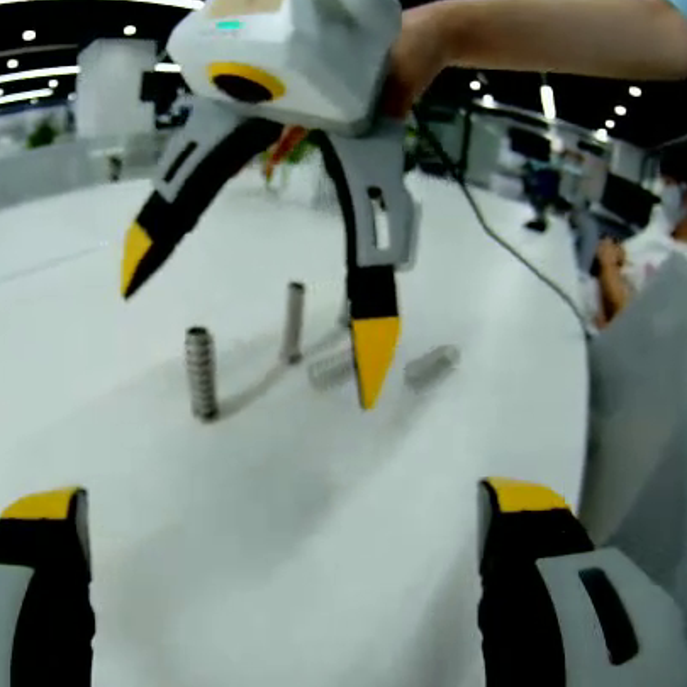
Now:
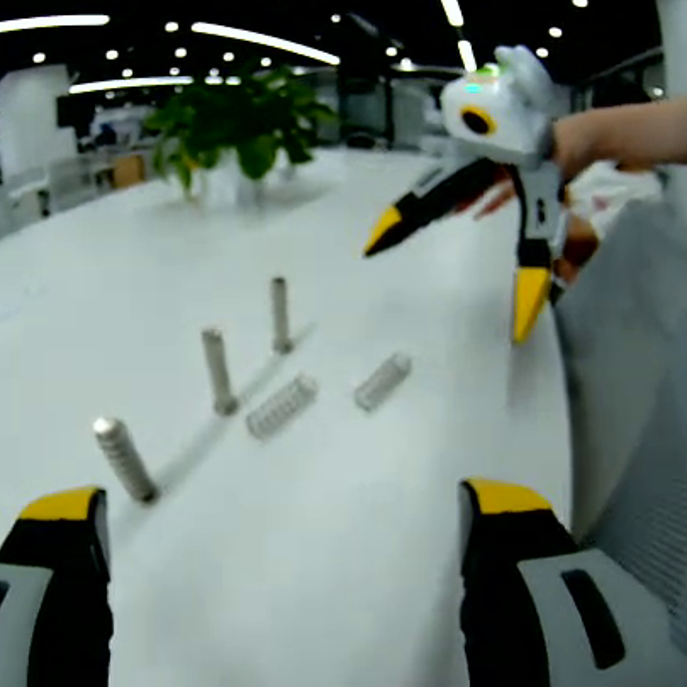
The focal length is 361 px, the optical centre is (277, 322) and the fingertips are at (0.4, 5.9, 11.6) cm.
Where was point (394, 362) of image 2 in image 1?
[443, 352]
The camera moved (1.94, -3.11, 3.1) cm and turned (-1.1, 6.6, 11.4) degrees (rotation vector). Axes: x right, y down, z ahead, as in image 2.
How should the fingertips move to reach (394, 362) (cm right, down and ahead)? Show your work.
Match in image 1: (443, 352)
Lens distortion: small
Without the rotation = (443, 352) rotated by (1.1, -6.6, -11.4) degrees = (397, 316)
Disparity in y = 316 - 362 = -46 px
Pixels from centre = 316 - 322 = -6 px
Depth = (focal length · move down - pixels from centre · move ahead) / disparity = (361 · (-3.11) - (-6) · 3.1) / (-46) = (-1122.71 - (-18.6)) / (-46) = -1104.11 / (-46) = 24.0 cm
Right of the camera ≈ 8.0 cm
Down from the camera ≈ 2.7 cm
Offset = (right, down, depth) - fingertips = (8.0, 2.7, 24.0) - (0.4, 5.9, 11.6) = (7.6, -3.2, 12.4) cm
Would the fingertips close on that exact spot? no
